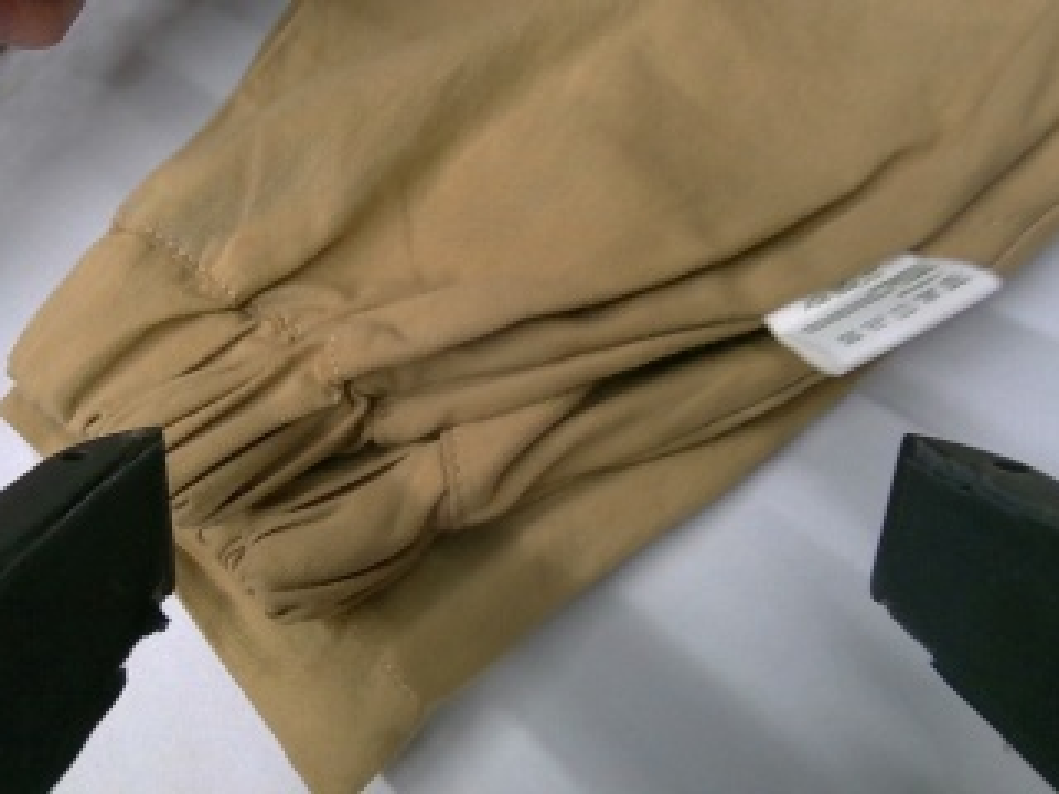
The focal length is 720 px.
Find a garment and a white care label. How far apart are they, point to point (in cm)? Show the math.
Garment: at (541, 299), depth ~ 11.2 cm
White care label: at (881, 309), depth ~ 10.3 cm
Difference across the image ~ 4.8 cm
Depth difference = 11.2 - 10.3 = 0.9 cm
Straight-line distance = sqrt(difference across the image**2 + depth difference**2) = sqrt(4.8**2 + 0.9**2) = 4.9 cm
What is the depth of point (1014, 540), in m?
0.07
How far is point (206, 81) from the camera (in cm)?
21.9
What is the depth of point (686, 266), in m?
0.11
